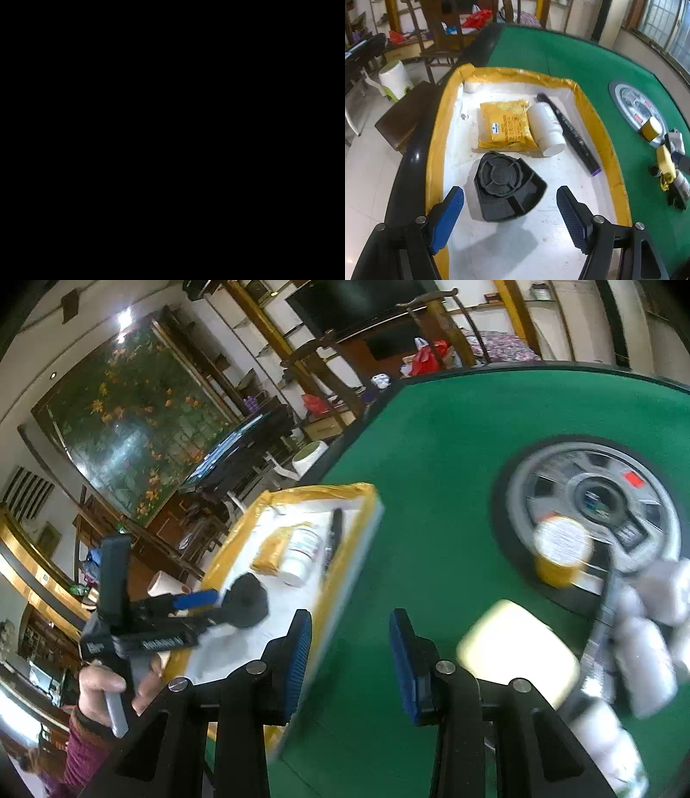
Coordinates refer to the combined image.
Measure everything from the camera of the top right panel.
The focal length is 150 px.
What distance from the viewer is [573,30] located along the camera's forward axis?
5.484 feet

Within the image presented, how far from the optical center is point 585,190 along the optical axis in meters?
0.167

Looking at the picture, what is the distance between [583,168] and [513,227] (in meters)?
0.110

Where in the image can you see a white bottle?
[547,128]

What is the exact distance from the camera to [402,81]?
3.571 feet

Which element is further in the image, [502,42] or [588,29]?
[588,29]

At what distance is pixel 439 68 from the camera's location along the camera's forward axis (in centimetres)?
145.7

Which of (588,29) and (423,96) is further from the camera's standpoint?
(588,29)

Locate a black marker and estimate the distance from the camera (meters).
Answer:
(570, 131), 0.194 meters

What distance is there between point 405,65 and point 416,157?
228.1 centimetres

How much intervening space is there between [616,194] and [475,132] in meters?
0.183

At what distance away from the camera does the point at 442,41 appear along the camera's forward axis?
2.612ft

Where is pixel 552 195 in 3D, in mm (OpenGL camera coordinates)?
(38, -60, -160)

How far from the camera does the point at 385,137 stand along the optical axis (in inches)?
18.57

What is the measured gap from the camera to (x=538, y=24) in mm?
1517

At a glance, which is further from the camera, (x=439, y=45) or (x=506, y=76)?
(x=439, y=45)

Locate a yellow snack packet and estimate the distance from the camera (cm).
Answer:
(505,128), 16.1 cm

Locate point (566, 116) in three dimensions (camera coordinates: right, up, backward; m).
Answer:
(0.072, 0.035, -0.219)

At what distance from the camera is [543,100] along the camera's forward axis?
0.221 meters

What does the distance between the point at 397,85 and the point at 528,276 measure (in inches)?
63.16
